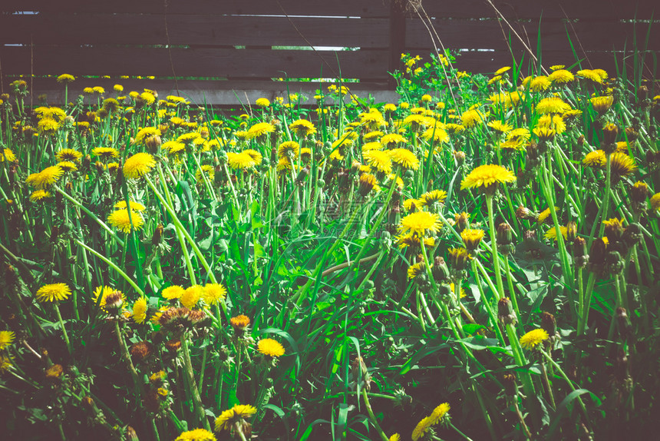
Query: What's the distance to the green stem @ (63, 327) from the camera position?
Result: 51.3 centimeters
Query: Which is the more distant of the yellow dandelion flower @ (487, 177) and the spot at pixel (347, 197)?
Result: the spot at pixel (347, 197)
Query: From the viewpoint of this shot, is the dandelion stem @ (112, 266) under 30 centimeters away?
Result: no
